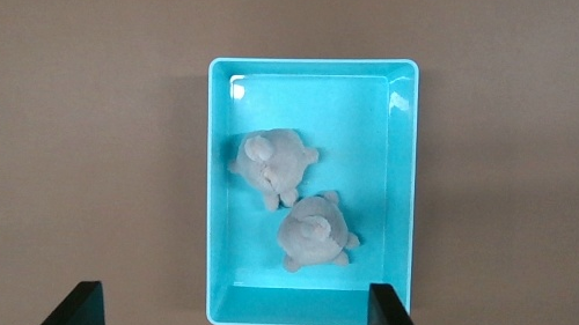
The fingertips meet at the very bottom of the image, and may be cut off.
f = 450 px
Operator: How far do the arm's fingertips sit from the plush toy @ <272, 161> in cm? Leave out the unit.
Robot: 39.1
